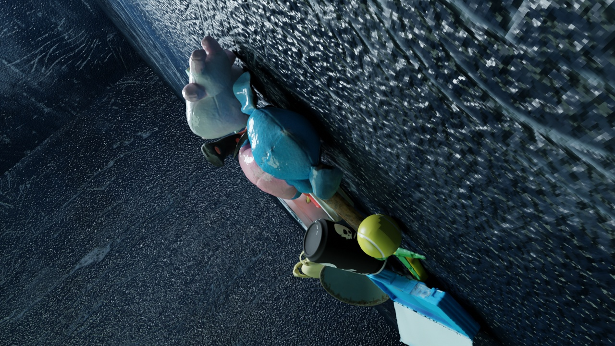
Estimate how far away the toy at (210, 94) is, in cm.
70.5
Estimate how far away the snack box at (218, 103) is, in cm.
110.7
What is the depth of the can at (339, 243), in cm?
82.2
